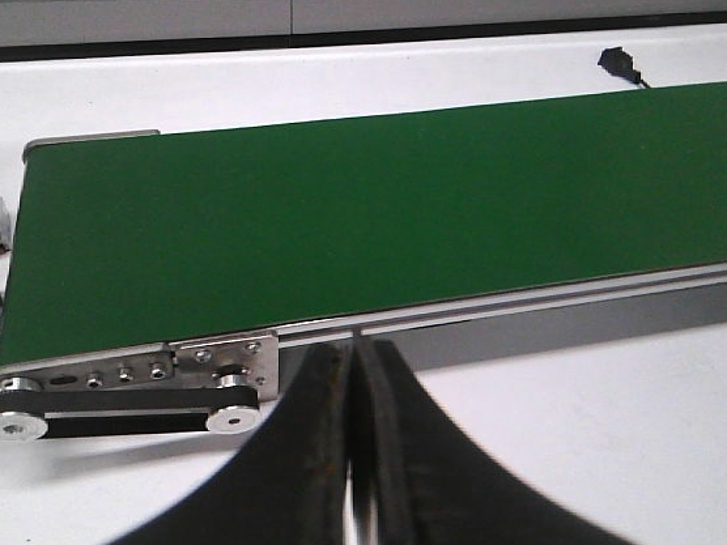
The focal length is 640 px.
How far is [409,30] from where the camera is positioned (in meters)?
0.589

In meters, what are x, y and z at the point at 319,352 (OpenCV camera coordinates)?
(-0.007, 0.014, 0.110)

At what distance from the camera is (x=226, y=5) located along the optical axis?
53.3 centimetres

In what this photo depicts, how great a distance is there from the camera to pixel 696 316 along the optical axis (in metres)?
0.427

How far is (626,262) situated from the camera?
0.358 m

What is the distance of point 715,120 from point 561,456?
255mm

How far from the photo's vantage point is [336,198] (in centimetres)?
37.1

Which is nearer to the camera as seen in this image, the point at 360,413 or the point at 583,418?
the point at 360,413

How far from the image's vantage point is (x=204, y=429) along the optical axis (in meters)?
0.327

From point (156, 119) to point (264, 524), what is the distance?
48.7 cm

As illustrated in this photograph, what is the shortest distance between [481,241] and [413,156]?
76 millimetres

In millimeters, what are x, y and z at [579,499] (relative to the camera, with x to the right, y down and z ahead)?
(114, 119, 350)

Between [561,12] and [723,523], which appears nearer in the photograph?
[723,523]

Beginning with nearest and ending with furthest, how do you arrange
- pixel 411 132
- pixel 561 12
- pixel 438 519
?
pixel 438 519, pixel 411 132, pixel 561 12

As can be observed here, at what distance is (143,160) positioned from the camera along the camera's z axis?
378 millimetres

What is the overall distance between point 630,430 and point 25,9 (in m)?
0.534

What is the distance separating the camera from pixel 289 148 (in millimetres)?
394

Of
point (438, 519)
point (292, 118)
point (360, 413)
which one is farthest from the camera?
point (292, 118)

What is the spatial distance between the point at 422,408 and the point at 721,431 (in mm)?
357

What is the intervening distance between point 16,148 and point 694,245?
46.3 centimetres

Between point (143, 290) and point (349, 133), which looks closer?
point (143, 290)

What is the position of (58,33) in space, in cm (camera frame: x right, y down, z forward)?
(-25.6, -20.1, 52.6)

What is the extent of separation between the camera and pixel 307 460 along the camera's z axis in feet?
0.251
